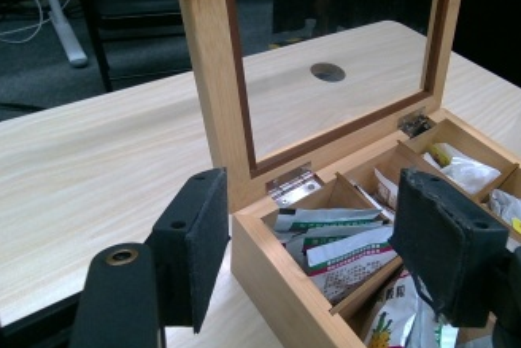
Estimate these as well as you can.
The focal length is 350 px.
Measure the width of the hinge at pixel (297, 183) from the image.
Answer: Approx. 18 mm.
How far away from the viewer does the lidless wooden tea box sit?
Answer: Approx. 231 mm.
